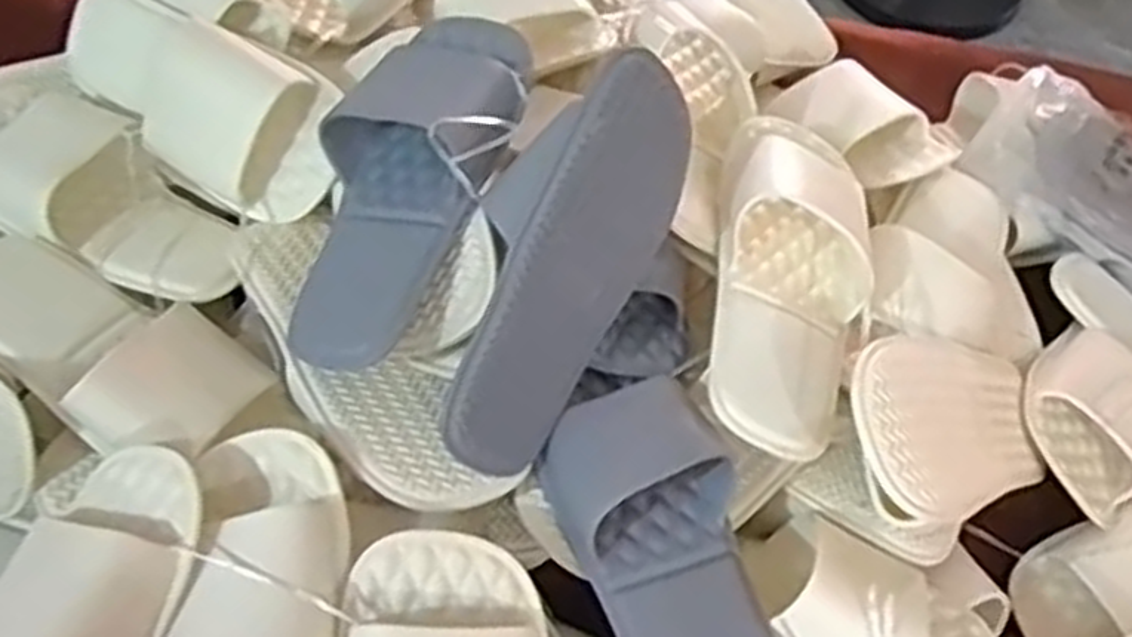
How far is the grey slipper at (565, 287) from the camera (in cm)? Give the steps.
Edge pixels: (664, 65), (444, 441)
True size parallel to the image plane ≈ 24.8 cm
Size in the image = √((664 − 444)² + (441 − 65)²) = 436 px
Focal length ≈ 1100 px
Depth = focal length × true size / size in the image = 1100 × 24.8 / 436 = 62.6 cm
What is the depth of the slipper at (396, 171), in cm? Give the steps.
Edge pixels: (478, 18), (300, 359)
True size parallel to the image plane ≈ 21.8 cm
Size in the image = √((478 − 300)² + (359 − 18)²) = 385 px
Depth = focal length × true size / size in the image = 1100 × 21.8 / 385 = 62.3 cm
